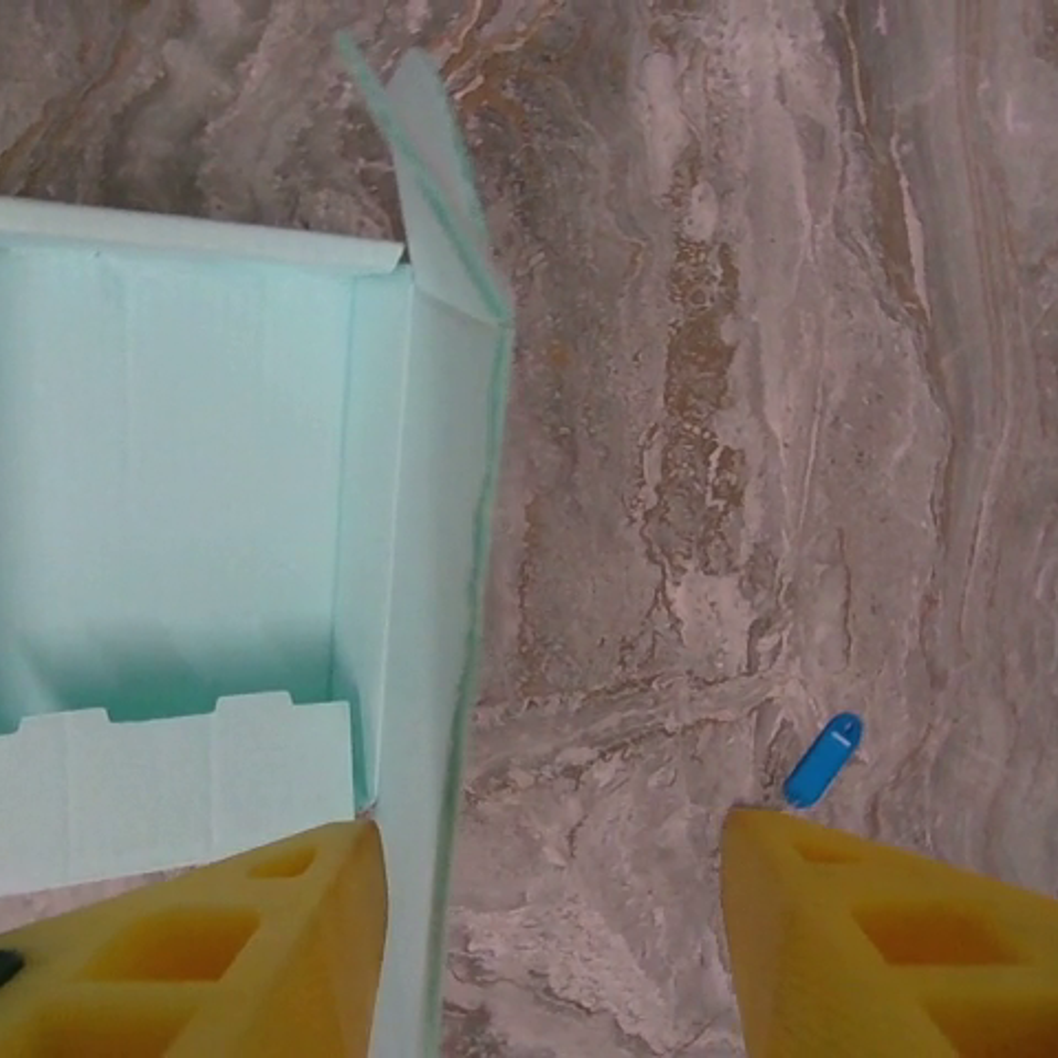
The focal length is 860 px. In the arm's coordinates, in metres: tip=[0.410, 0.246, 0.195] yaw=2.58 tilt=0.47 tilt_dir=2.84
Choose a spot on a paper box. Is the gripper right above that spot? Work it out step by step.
Paper box: at (168, 461)
Going straight down, the gripper lands at: (273, 484)
Error right in the image ≈ -0.025 m
Error up in the image ≈ 0.010 m
Image right, in the arm's axes = (cos(yaw), sin(yaw)) = (cos(2.58), sin(2.58)) = (-0.846, 0.533)
Image up, in the arm's axes = (-sin(yaw), cos(yaw)) = (-0.533, -0.846)
Move = error right * image right + error up * image up = -0.025 * (-0.846, 0.533) + 0.010 * (-0.533, -0.846) = (0.016, -0.022) m
Goal = tip + move = (0.410, 0.246) + (0.016, -0.022) = (0.426, 0.224) m
Length of the move = sqrt(0.016^2 + (-0.022)^2) = 0.027 m
Lined up (within 0.02 m)? 0.027 >= 0.02, so no
